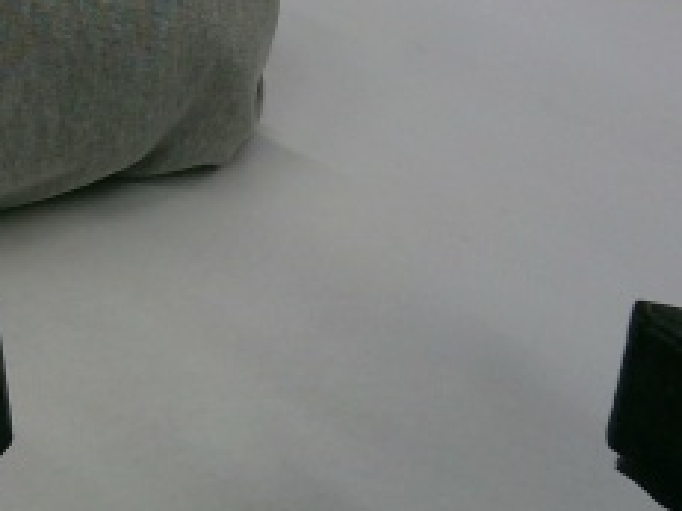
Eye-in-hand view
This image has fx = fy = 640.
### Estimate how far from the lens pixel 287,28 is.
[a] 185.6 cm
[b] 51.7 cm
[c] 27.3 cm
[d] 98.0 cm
c

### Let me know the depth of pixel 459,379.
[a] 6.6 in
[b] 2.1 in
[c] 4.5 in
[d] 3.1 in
a

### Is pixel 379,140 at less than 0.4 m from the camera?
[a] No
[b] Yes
b

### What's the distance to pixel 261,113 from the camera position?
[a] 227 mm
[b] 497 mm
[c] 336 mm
a

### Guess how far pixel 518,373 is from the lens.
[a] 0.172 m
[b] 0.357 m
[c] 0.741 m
a

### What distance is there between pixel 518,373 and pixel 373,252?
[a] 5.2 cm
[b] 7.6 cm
a

